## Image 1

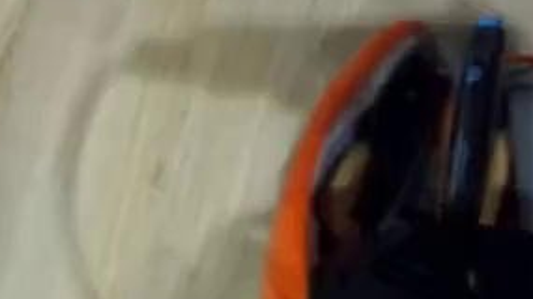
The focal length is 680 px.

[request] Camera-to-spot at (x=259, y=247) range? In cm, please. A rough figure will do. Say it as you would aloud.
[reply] thirty-one centimetres
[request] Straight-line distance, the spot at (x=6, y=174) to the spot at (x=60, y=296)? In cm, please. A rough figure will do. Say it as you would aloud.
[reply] six centimetres
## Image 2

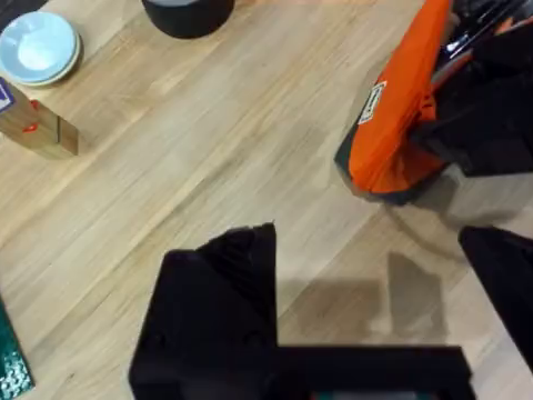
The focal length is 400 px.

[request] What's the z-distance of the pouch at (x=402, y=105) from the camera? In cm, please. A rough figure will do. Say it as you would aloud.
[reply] twenty-nine centimetres
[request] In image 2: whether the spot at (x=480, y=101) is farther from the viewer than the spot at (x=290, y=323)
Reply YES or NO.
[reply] NO
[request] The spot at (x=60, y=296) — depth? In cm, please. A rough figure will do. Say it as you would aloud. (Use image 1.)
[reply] thirty-two centimetres
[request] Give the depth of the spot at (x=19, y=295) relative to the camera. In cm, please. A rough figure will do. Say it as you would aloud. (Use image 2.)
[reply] thirty-seven centimetres
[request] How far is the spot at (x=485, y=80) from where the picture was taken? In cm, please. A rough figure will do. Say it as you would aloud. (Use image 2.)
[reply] twenty-six centimetres
